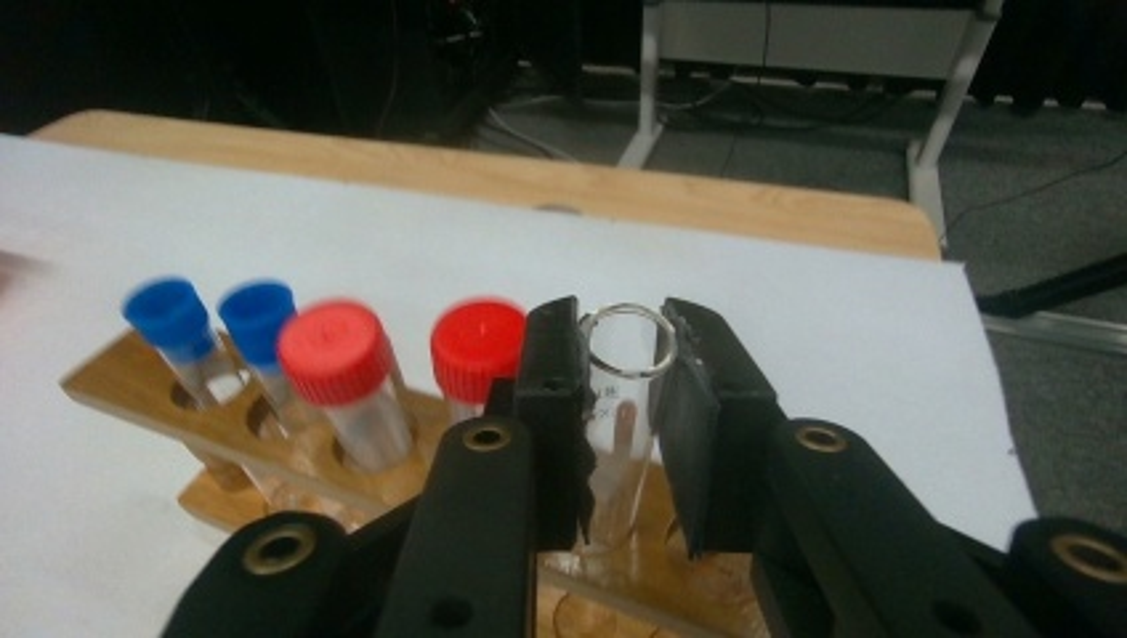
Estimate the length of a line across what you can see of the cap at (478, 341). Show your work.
Actual size: about 2.1 cm
Edges: (478, 301), (478, 402)
Apparent size = 402 - 301 = 101 px
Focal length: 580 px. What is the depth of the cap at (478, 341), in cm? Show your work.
Depth = focal length * actual size / apparent size = 580 * 2.1 / 101 = 12.1 cm
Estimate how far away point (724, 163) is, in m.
1.611
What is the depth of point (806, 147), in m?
1.654
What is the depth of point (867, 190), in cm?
148.6
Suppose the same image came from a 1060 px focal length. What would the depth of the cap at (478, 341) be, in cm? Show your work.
Depth = focal length * actual size / apparent size = 1060 * 2.1 / 101 = 22.0 cm
